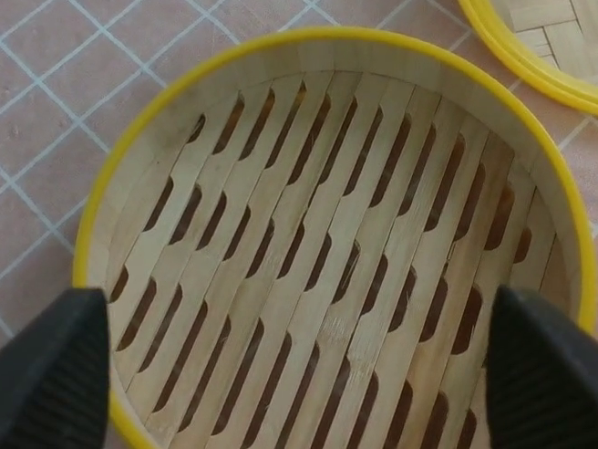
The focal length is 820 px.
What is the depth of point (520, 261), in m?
0.37
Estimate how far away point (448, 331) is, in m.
0.36
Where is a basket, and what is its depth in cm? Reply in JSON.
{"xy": [335, 187], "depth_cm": 39.9}
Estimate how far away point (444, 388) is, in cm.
35.4
